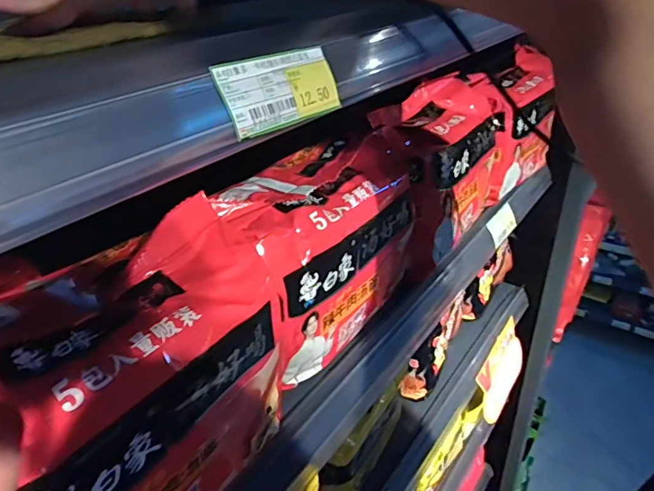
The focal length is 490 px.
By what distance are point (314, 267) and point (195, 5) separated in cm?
22.3

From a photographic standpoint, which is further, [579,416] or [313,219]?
[579,416]

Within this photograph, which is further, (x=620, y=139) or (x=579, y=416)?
(x=579, y=416)

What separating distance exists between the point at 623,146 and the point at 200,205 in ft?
0.836

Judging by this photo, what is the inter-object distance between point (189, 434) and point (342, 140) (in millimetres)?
304

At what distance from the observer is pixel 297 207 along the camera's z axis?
0.385m

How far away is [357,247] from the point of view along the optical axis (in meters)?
0.412

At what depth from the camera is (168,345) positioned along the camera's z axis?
0.874ft

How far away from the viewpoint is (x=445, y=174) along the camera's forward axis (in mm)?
503

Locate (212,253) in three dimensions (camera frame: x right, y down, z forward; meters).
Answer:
(-0.075, 0.005, 0.321)

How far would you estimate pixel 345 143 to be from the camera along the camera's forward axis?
0.473 m

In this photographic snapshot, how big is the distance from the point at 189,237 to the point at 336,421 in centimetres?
22.4

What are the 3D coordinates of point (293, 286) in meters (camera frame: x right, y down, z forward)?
(-0.025, 0.031, 0.364)

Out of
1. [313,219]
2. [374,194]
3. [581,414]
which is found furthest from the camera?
[581,414]

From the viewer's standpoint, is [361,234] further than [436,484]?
No

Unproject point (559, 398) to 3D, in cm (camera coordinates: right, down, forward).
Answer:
(83.9, 55.2, 176.9)

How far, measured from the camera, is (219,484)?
1.059 ft

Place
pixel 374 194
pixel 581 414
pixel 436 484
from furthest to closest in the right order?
pixel 581 414, pixel 436 484, pixel 374 194

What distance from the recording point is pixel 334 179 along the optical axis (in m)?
0.424

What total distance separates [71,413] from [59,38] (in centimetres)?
26.3

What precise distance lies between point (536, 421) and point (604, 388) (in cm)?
49.1

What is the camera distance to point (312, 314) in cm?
39.4

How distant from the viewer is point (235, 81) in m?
0.250
